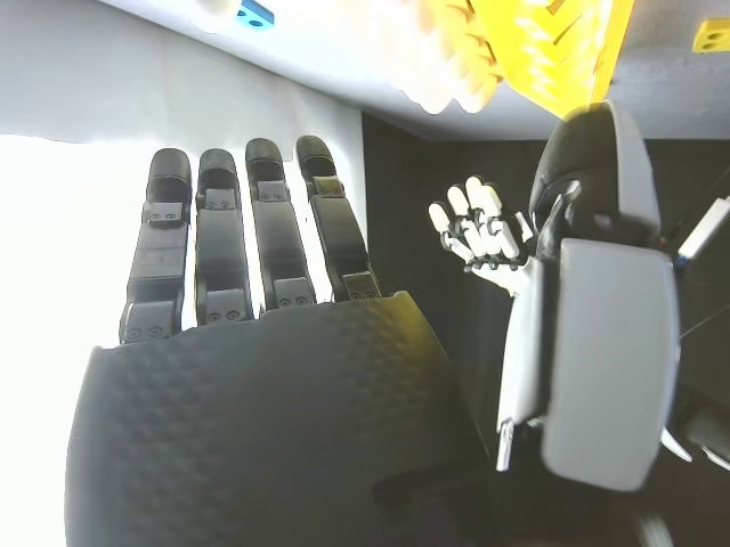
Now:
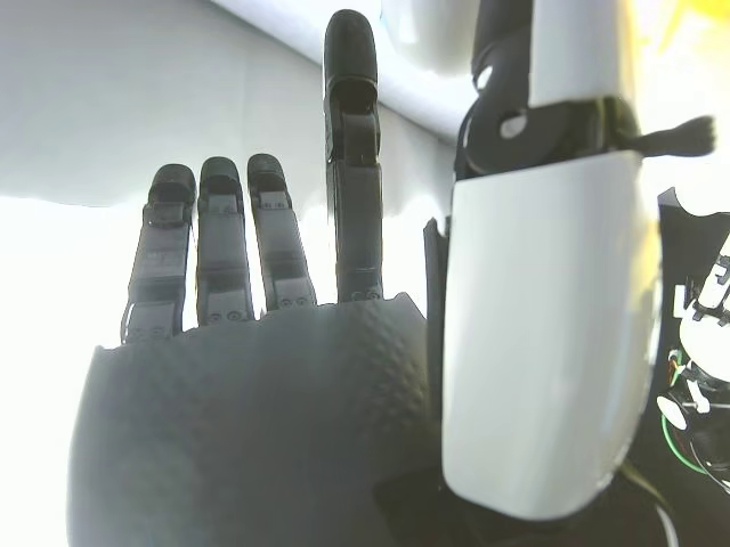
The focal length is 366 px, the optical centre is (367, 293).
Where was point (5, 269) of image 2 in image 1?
[13, 183]
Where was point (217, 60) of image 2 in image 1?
[139, 51]
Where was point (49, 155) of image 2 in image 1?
[35, 113]
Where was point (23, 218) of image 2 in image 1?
[22, 152]
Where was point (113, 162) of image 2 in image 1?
[75, 118]
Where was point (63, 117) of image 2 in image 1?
[41, 90]
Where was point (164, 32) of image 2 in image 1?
[101, 34]
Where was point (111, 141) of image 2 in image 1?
[73, 105]
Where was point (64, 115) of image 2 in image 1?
[42, 89]
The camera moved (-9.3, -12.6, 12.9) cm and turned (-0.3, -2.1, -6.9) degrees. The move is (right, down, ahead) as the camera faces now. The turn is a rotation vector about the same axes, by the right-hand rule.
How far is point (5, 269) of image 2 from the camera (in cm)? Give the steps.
In image 1: (13, 183)
Lens distortion: too large to triangulate
Depth ≈ 19.2 cm
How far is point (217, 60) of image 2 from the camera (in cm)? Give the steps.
In image 1: (139, 51)
Lens distortion: too large to triangulate
Depth ≈ 26.1 cm
